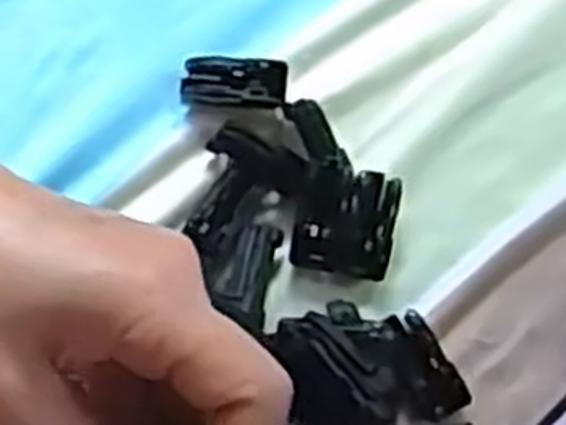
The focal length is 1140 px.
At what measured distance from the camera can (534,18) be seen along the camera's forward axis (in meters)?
0.562

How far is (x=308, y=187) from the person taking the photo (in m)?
0.505

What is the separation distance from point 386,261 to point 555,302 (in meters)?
0.081

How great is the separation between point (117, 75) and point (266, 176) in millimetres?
88

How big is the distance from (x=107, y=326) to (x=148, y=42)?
0.983 feet

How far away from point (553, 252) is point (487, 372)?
0.212 ft

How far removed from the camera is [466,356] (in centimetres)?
51.8

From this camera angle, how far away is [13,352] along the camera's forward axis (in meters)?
0.255

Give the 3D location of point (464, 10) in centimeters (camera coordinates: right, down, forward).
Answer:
(8.5, -9.6, 55.6)

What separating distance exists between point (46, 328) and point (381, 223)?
27.6 cm

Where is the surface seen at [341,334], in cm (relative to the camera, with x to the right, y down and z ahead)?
(2.3, 5.0, 47.2)

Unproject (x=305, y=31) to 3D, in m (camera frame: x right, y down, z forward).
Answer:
(0.010, -0.085, 0.544)

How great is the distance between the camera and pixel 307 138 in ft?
1.715

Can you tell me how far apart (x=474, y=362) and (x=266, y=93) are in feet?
0.494

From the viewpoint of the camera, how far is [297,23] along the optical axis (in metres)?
0.546

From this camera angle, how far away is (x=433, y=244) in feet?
1.713

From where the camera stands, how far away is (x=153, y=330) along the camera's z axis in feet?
0.834

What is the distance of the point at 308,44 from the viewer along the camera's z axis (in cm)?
54.2
